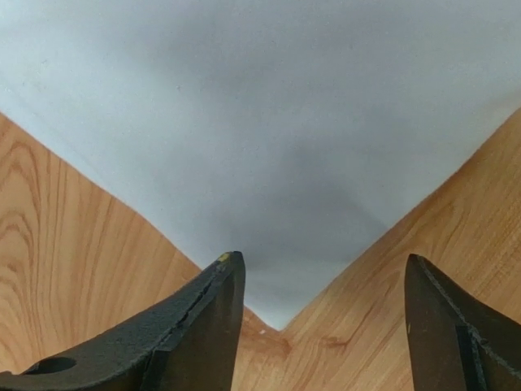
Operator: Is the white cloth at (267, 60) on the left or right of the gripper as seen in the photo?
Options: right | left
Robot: left
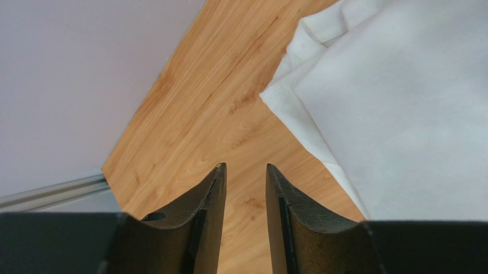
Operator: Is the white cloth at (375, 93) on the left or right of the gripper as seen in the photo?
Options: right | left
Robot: right
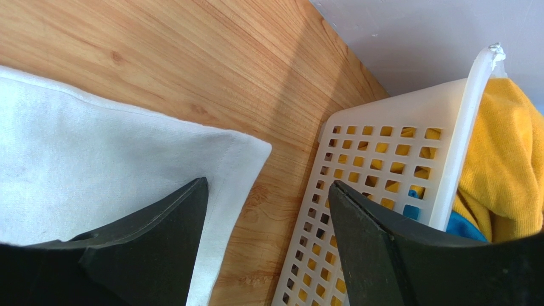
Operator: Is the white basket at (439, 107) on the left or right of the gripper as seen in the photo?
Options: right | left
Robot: right
